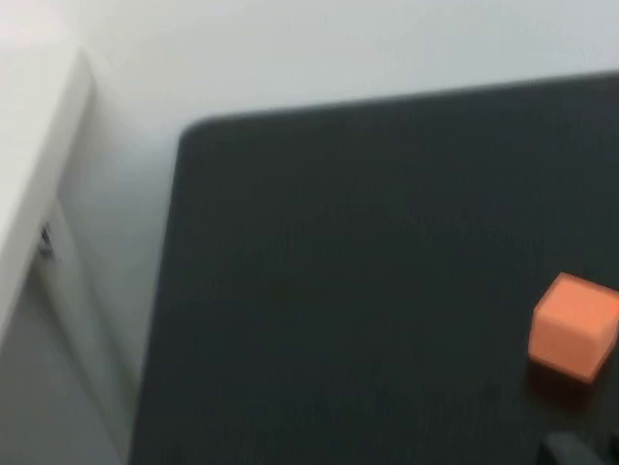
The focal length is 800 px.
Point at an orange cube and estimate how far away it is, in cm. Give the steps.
Pixel: (576, 321)
Endpoints: (557, 371), (592, 282)
Size in the image = √((592 - 557)² + (371 - 282)²) = 96 px
Physical size ≈ 5.4 cm
Depth = focal length × physical size / size in the image = 800 × 5.4 / 96 = 45.0 cm
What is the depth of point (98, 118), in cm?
71.0
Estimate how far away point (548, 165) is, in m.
0.596
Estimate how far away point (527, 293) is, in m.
0.502
